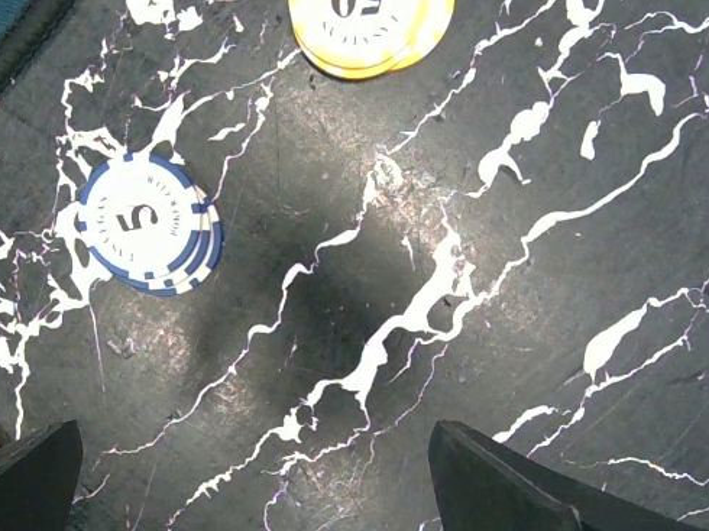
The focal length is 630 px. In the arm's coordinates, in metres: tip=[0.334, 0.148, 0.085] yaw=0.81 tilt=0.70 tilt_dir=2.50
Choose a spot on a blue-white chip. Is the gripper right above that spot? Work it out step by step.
Blue-white chip: pixel (143, 219)
Spot straight below the gripper: (273, 371)
Error right in the image: about -0.040 m
Error up in the image: about 0.051 m
Image right, in the arm's axes = (cos(yaw), sin(yaw)) = (cos(0.81), sin(0.81)) = (0.689, 0.724)
Image up, in the arm's axes = (-sin(yaw), cos(yaw)) = (-0.724, 0.689)
Move = error right * image right + error up * image up = -0.040 * (0.689, 0.724) + 0.051 * (-0.724, 0.689) = (-0.064, 0.006) m
Target = tip + move = (0.334, 0.148) + (-0.064, 0.006) = (0.270, 0.154) m
Distance to move = sqrt((-0.064)^2 + 0.006^2) = 0.064 m
Lined up (within 0.02 m)? 0.064 >= 0.02, so no
